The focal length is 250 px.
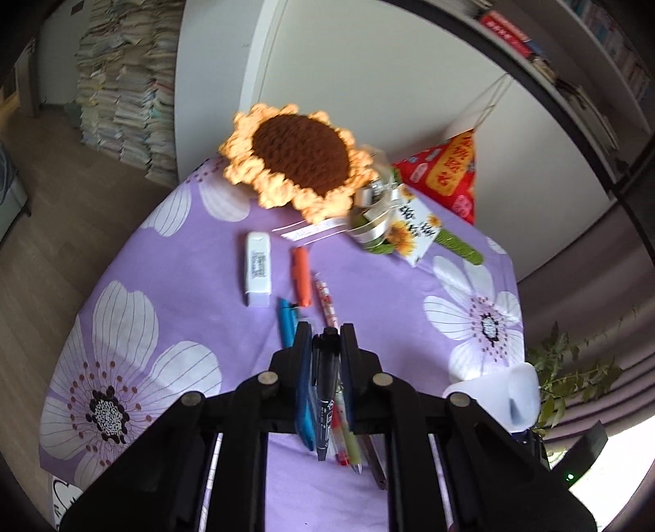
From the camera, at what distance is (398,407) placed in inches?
2.52

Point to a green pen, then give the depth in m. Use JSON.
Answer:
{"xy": [351, 440], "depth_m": 0.181}

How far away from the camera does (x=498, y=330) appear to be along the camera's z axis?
1.043 feet

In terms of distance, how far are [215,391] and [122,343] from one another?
9.6cm

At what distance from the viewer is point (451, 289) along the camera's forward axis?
32.0 cm

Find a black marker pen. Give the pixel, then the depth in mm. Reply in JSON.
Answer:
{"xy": [326, 380], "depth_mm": 118}

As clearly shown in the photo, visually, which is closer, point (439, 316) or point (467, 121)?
point (439, 316)

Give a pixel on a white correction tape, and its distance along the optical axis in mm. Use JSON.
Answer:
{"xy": [257, 268], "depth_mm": 226}

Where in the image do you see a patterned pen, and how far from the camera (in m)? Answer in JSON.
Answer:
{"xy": [326, 300], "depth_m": 0.243}

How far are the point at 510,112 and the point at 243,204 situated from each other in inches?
22.99

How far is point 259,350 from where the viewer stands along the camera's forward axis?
0.667 feet

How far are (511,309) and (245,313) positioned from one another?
16.41 inches

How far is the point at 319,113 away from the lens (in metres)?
0.333

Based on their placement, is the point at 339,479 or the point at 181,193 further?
the point at 181,193

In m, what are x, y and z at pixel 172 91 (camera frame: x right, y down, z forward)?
(-0.507, -0.570, 0.541)

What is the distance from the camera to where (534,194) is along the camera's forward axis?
495 mm

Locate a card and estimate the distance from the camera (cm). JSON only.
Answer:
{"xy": [414, 228], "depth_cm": 31.5}

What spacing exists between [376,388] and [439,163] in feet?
1.590

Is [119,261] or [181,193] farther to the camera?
[181,193]

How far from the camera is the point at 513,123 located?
1.268 ft

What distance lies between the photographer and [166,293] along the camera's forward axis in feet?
0.643

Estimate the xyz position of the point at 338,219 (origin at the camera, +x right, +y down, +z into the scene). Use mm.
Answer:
(11, -55, 283)

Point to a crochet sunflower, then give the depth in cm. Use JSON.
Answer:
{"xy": [298, 160], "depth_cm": 25.3}
